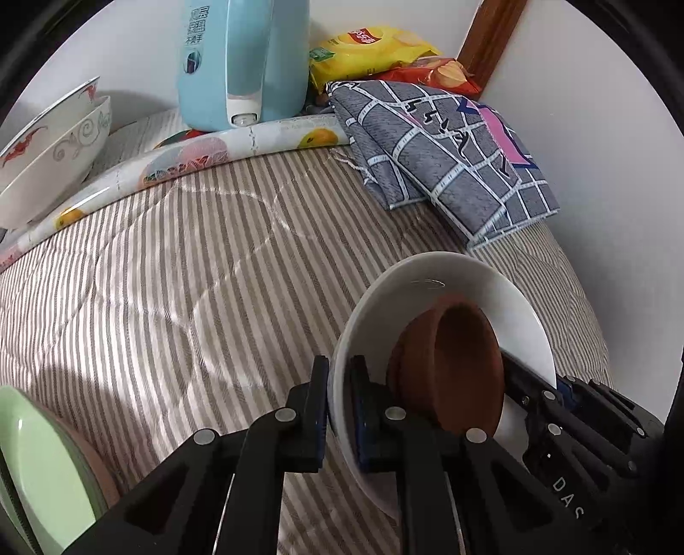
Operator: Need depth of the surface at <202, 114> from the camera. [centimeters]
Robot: The range from the camera to the surface at <202, 114> is 18.5 cm.
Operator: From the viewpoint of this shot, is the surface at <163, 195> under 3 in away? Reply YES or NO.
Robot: NO
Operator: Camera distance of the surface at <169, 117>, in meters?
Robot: The camera is separated from the surface at <169, 117> by 0.226 m.
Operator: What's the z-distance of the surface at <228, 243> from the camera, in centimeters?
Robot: The distance from the camera to the surface at <228, 243> is 16.4 cm.
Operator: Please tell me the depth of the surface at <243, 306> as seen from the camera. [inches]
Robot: Seen from the camera, the surface at <243, 306> lies at a depth of 5.8 in.
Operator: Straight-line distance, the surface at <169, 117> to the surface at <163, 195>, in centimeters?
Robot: A string stretched from the surface at <169, 117> to the surface at <163, 195> would measure 17.2 cm.
